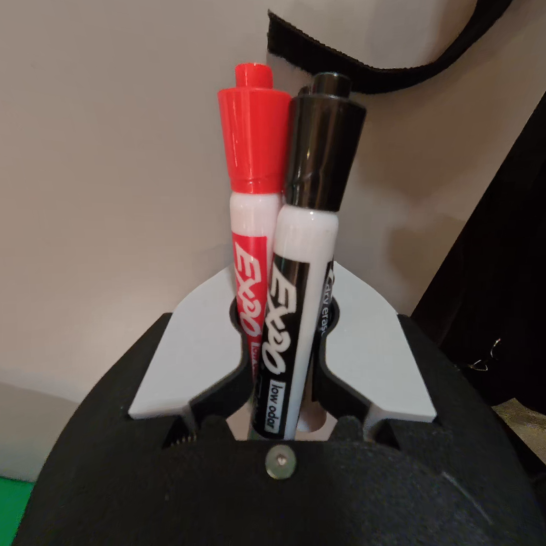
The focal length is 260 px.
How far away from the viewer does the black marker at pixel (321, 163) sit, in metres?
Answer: 0.059
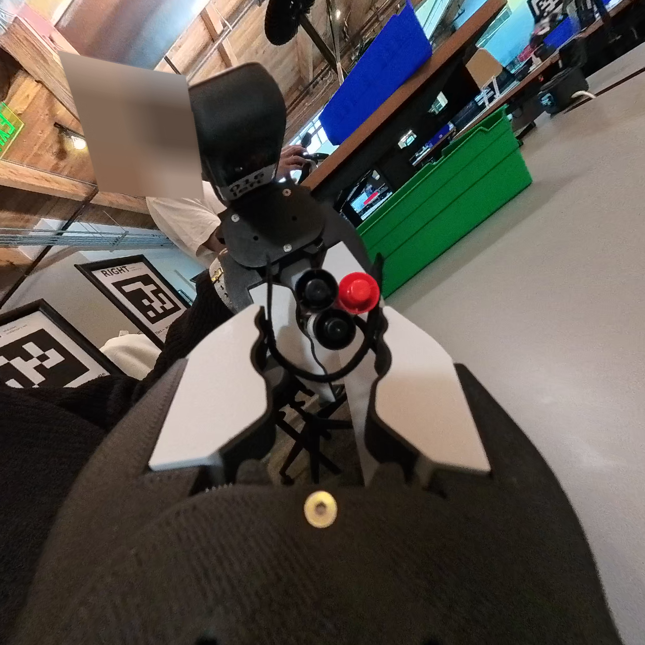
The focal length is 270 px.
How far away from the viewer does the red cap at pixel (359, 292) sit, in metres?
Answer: 0.115
